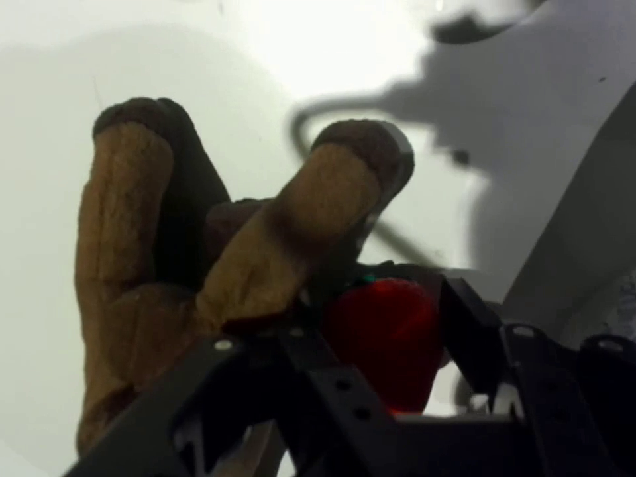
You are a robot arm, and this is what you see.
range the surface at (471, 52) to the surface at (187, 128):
0.11 m
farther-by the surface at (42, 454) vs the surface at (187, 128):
0.09 m
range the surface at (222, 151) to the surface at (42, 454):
0.23 m
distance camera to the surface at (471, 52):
0.16 m
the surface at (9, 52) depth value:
0.20 m
